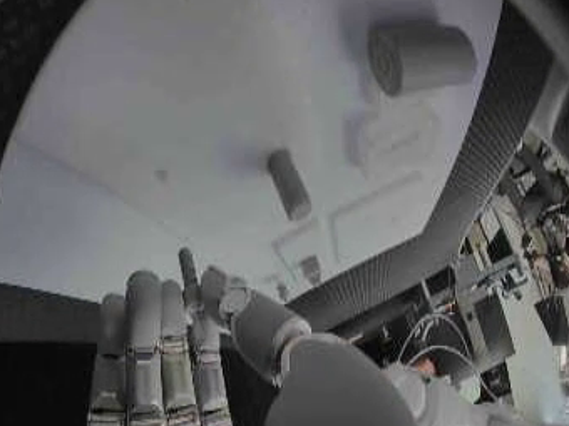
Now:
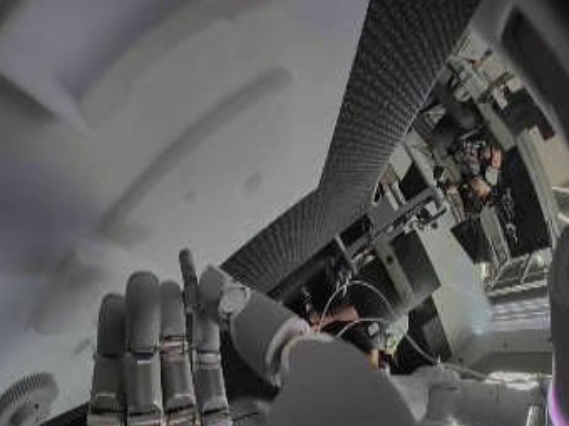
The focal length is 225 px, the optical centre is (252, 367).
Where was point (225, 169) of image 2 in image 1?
[384, 205]
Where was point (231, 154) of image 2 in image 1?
[389, 199]
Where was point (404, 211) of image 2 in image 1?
[488, 272]
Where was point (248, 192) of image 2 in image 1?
[387, 221]
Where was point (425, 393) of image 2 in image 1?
[485, 421]
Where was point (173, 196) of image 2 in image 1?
[361, 209]
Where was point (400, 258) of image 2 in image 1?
[481, 318]
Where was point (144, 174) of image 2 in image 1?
[358, 195]
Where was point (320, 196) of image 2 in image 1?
[416, 240]
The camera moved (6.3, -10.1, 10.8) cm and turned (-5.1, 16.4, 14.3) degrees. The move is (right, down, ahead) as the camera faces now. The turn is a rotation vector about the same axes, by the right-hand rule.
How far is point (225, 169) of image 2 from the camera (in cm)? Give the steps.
Match in image 1: (384, 205)
Lens distortion: too large to triangulate
Depth ≈ 11.2 cm
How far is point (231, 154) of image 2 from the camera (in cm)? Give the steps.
Match in image 1: (389, 199)
Lens distortion: too large to triangulate
Depth ≈ 10.5 cm
